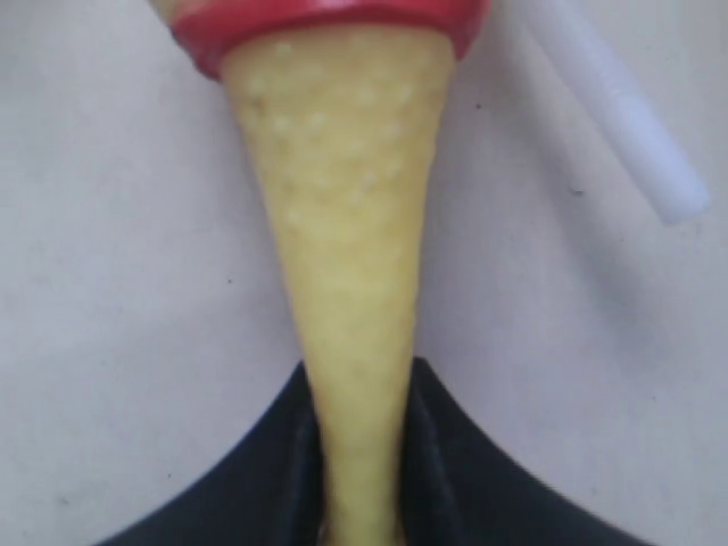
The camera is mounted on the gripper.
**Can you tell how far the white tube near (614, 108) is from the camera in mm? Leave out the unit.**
164

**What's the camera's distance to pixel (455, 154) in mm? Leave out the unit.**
158

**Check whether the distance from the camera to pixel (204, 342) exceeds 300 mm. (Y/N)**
N

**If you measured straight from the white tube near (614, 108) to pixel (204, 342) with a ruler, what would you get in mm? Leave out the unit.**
133

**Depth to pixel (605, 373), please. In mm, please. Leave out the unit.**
163

